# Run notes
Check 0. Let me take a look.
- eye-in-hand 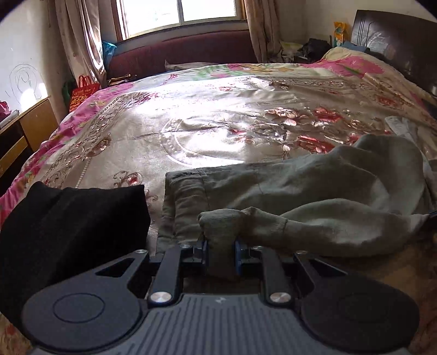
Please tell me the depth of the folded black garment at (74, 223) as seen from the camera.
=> about 165 millimetres
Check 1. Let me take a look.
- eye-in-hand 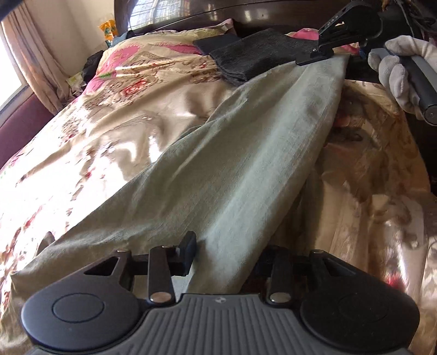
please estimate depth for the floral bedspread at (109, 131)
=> about 388 millimetres
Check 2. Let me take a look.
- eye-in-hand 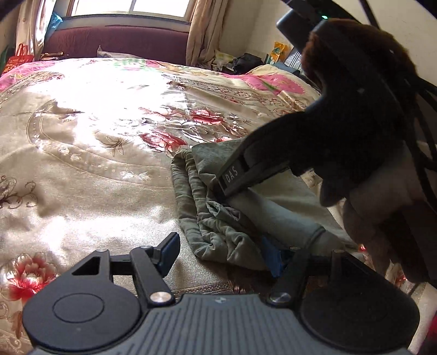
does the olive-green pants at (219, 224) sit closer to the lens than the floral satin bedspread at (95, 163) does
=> yes
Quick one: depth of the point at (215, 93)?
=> about 707 millimetres
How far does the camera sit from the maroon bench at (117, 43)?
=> about 1448 millimetres
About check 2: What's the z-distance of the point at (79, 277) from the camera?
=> about 61 millimetres
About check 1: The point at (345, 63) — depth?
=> about 180 millimetres
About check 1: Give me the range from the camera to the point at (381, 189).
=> about 156 millimetres
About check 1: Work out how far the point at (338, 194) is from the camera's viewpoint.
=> about 138 millimetres
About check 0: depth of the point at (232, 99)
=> about 555 millimetres
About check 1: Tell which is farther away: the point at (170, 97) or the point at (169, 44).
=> the point at (169, 44)
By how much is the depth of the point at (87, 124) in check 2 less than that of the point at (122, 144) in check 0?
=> 98 millimetres
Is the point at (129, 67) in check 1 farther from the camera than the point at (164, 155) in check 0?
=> yes
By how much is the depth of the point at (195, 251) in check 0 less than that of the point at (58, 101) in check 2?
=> 201 millimetres
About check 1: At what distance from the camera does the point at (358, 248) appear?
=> about 111 millimetres
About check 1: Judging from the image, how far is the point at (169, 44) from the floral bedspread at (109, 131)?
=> about 503 millimetres
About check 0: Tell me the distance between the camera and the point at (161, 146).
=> about 364 millimetres
